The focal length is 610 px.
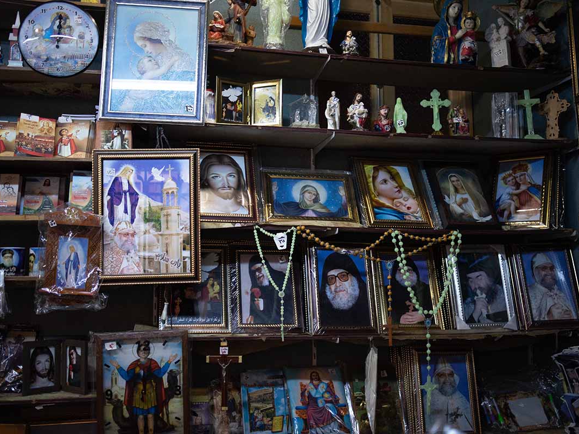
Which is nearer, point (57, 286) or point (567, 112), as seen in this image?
point (57, 286)

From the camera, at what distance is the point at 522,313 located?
138 inches

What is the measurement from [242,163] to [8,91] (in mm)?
1329

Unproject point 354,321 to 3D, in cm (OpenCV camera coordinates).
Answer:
(35, 57, 332)

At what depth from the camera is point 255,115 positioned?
3402 mm

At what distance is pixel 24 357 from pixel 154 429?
0.71 metres

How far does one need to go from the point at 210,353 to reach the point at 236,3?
193 cm

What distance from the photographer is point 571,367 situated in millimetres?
3147

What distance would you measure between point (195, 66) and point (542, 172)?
83.3 inches

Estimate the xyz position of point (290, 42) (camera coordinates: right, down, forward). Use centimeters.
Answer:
(1, -107, 376)

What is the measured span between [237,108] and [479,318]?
1.81 metres

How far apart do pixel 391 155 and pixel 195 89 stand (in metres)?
1.33

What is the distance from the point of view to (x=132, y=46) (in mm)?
3154

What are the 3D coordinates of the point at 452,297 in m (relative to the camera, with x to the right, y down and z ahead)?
(0.94, 0.46, 3.53)

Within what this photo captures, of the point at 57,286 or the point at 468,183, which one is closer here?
the point at 57,286

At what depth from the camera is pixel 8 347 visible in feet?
10.1

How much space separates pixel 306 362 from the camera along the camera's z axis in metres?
3.58

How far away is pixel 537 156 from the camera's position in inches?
146

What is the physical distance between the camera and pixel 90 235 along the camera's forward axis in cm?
302

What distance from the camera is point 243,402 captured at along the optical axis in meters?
3.22
